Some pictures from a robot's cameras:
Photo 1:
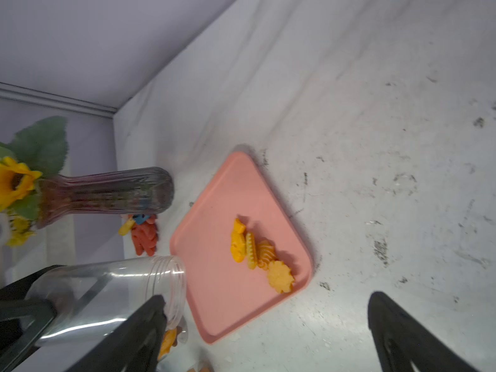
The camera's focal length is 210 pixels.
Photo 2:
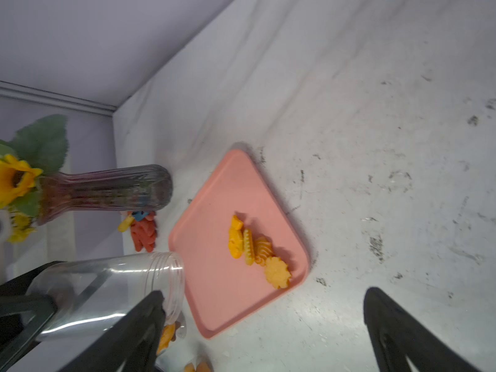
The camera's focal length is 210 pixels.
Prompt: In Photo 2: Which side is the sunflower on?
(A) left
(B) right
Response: A

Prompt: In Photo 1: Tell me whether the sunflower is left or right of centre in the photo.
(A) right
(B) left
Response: B

